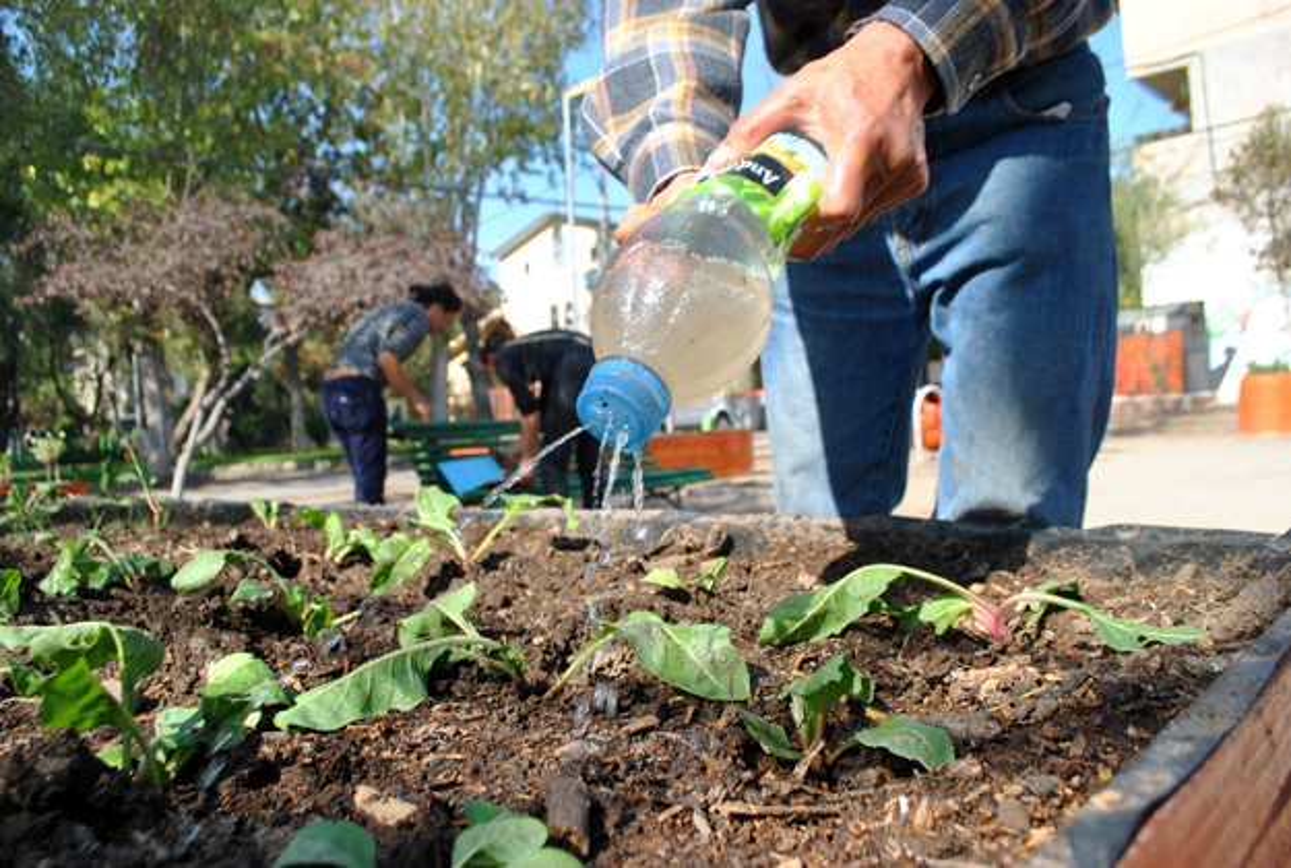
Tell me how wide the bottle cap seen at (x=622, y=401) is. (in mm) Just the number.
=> 42
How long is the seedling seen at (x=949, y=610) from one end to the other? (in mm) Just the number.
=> 230
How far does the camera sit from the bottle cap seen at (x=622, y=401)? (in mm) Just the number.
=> 485
